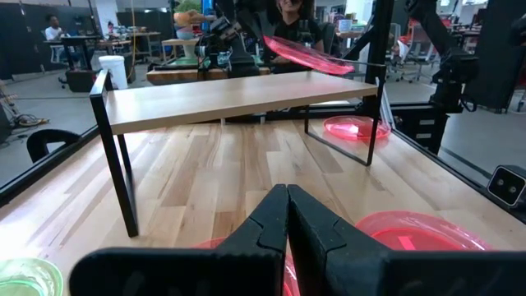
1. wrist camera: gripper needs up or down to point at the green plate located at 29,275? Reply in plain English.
The answer is down.
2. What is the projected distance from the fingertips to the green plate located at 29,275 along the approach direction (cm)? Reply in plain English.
12.3 centimeters along the approach axis.
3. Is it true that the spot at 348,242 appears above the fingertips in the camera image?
No.
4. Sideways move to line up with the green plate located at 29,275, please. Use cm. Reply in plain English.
I'd say 26.3 centimeters to the left.
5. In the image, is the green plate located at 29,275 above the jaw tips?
No.
